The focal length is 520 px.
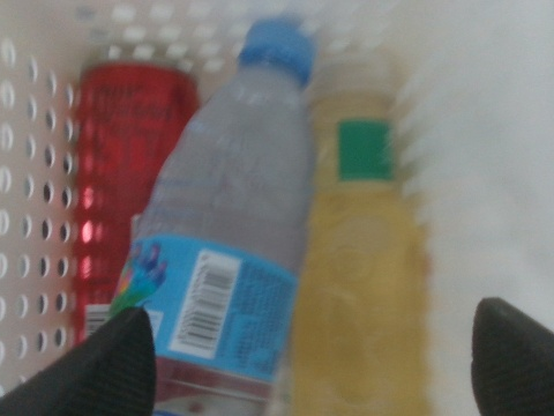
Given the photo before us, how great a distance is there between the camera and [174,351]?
0.18 m

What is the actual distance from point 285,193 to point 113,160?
0.338 feet

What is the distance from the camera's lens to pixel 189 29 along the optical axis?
9.93 inches

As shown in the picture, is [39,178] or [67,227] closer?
[39,178]

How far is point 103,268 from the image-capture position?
0.870 feet

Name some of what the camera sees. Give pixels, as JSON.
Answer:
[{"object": "slim red soda can", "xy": [124, 162]}, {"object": "yellowish tea bottle", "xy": [362, 266]}, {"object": "clear water bottle", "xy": [233, 220]}]

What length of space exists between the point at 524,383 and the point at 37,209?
0.21m

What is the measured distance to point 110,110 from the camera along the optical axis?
0.27m

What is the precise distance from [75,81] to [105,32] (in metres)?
0.03

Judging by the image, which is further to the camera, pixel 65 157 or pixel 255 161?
pixel 65 157

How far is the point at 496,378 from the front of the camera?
0.10 metres

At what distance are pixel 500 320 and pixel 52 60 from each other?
0.737 feet

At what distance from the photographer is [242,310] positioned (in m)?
0.19

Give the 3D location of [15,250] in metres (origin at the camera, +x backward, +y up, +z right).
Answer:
(-0.223, -0.018, -0.108)

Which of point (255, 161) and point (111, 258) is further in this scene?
point (111, 258)

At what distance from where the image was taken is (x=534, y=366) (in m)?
0.09

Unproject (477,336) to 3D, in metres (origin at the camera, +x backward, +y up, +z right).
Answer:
(-0.113, -0.028, 0.044)

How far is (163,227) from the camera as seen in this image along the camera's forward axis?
19.7 cm
